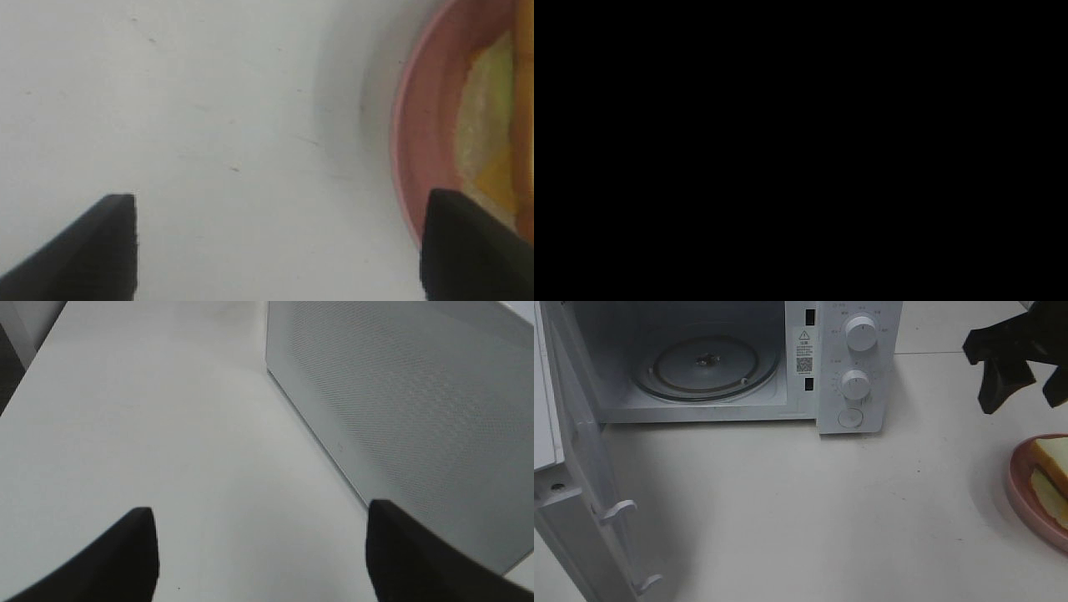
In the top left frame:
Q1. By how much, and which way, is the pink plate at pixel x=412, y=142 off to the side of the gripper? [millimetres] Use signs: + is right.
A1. 70

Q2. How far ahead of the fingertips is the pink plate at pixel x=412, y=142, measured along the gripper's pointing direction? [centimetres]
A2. 15.7

